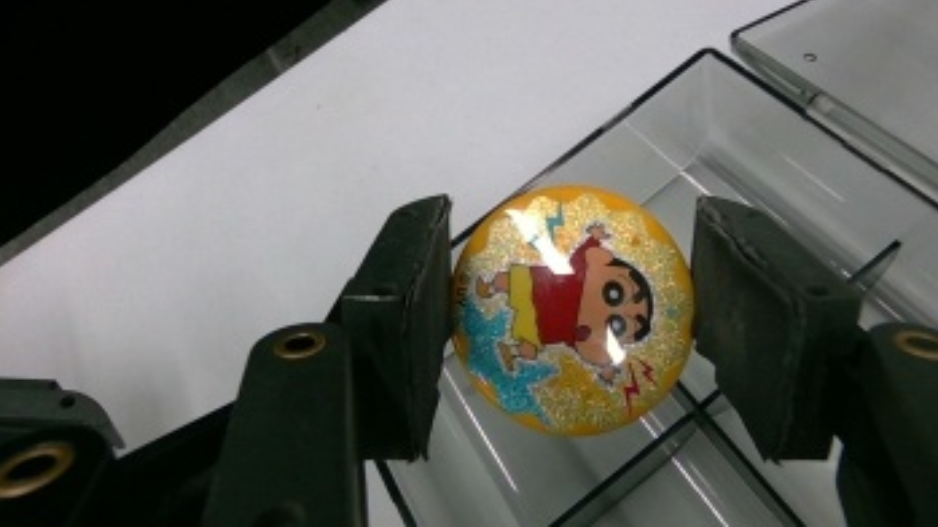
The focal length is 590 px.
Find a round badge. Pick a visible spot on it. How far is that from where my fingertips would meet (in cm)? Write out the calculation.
Where the fingertips would meet: pixel (566, 238), depth ~ 11.2 cm
Round badge: pixel (573, 302), depth ~ 8.9 cm
Ahead = object depth - fingertip depth = 8.9 - 11.2 = -2.3 cm
Right of the fingertips ~ -0.1 cm
Down from the fingertips ~ 0.8 cm
Straight-line distance = sqrt(ahead**2 + right**2 + down**2) = sqrt((-2.3)**2 + (-0.1)**2 + 0.8**2) = 2.4 cm
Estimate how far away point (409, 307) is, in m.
0.07
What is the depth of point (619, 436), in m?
0.15
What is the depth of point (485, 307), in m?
0.09
